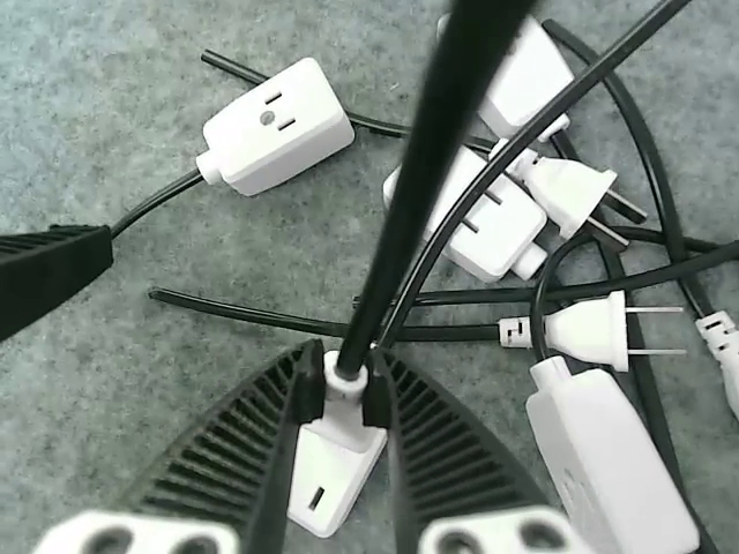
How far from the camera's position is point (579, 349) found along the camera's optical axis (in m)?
0.161

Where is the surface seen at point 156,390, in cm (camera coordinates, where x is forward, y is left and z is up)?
(19.5, 7.7, -4.4)

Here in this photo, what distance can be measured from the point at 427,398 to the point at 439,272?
0.265ft

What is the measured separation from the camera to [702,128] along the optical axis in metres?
0.185

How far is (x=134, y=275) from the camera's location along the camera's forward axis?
0.688 ft

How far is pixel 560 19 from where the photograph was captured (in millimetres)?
204

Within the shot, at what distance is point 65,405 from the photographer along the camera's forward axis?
0.199 metres

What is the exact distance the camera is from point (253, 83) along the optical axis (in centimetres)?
21.8

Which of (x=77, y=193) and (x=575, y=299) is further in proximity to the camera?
(x=77, y=193)

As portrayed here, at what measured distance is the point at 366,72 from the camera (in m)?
0.212

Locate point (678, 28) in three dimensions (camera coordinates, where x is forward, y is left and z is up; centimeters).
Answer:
(19.6, -11.7, 9.2)

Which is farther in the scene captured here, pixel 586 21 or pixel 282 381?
pixel 586 21

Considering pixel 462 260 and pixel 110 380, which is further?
pixel 110 380

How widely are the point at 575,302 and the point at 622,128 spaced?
0.222 feet

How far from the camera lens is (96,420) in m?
0.196

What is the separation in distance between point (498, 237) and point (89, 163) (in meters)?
0.174

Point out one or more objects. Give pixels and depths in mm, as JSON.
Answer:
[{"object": "blocky socket", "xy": [480, 218], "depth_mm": 171}, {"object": "white outlet socket", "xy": [334, 466], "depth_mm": 162}]

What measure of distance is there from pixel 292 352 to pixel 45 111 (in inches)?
7.51
